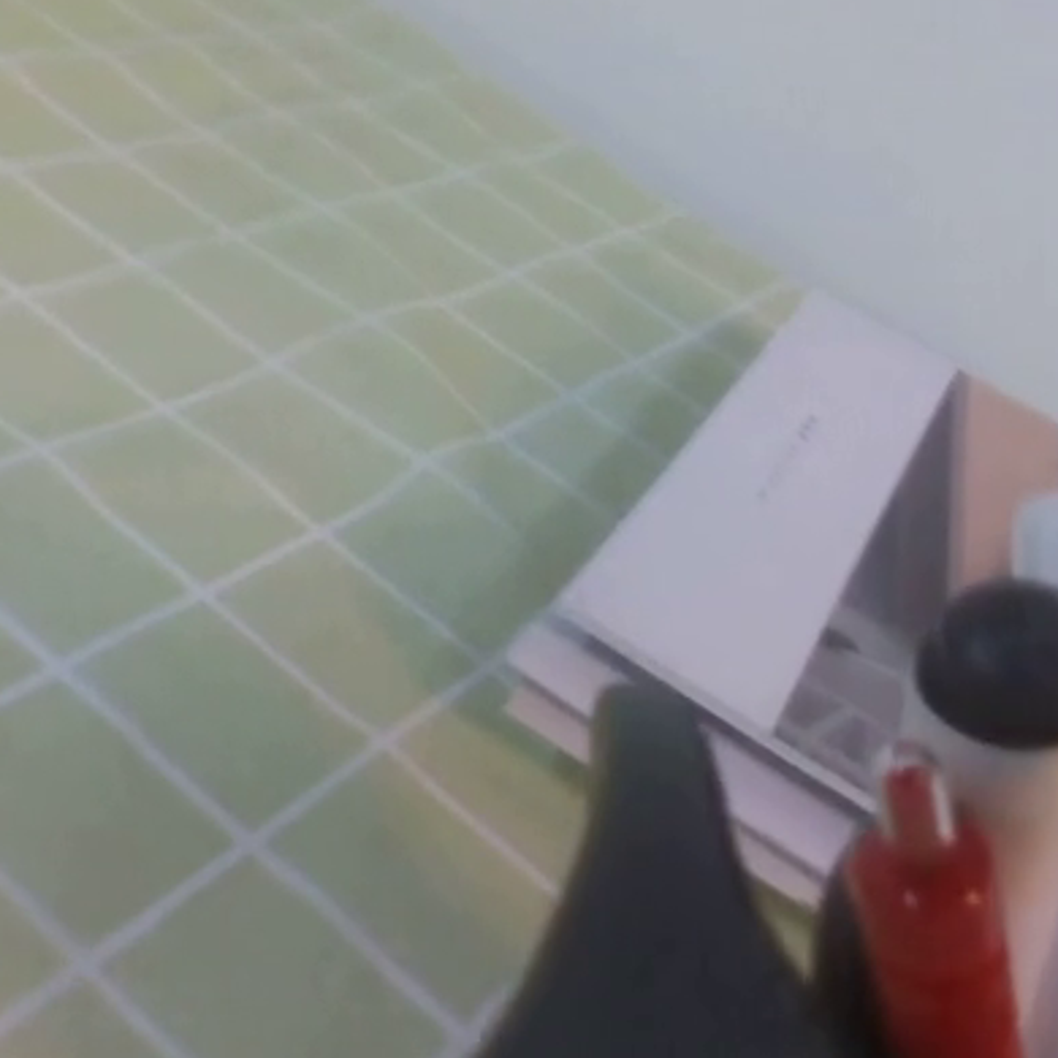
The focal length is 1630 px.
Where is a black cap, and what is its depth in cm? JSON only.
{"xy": [1010, 698], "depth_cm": 13.7}
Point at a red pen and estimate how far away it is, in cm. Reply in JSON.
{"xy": [942, 977], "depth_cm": 14.2}
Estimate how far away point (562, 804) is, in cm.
31.3
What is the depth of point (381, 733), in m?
0.310
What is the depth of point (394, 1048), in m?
0.255
